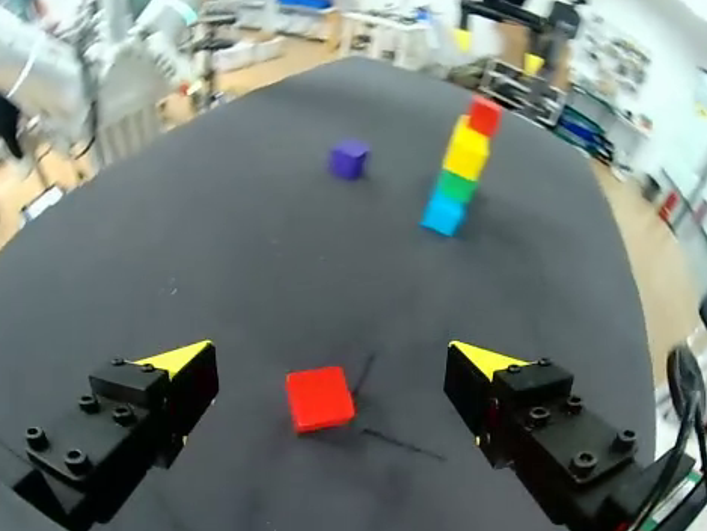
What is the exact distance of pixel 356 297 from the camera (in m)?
0.24

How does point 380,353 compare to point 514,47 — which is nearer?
point 380,353

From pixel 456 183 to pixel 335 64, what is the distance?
20.73 inches

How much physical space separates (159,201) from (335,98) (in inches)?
13.63

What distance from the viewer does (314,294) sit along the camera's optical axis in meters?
0.23

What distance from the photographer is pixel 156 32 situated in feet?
1.42

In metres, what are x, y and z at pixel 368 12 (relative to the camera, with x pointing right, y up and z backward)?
(0.143, 2.014, -1.964)

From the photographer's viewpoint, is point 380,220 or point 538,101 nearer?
point 380,220

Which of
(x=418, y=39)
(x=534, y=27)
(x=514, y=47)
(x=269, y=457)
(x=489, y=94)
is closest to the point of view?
(x=269, y=457)

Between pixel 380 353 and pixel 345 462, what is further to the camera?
pixel 380 353

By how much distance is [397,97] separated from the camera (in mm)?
540

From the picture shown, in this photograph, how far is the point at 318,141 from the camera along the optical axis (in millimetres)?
375

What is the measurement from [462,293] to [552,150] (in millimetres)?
540

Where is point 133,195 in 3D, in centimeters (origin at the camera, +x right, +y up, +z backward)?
(-21.6, 6.4, -25.3)

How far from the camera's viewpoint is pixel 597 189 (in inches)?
20.01

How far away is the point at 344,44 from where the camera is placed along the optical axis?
2045 millimetres

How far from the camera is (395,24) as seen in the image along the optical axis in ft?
6.04

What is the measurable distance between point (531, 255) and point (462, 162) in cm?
14.2

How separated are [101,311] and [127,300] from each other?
23 millimetres

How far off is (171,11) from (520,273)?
0.82 metres

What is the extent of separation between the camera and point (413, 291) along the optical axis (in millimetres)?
254

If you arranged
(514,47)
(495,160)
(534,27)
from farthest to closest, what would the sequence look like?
(514,47) → (495,160) → (534,27)

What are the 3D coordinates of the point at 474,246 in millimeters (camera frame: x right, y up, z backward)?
(121, 17, -305)
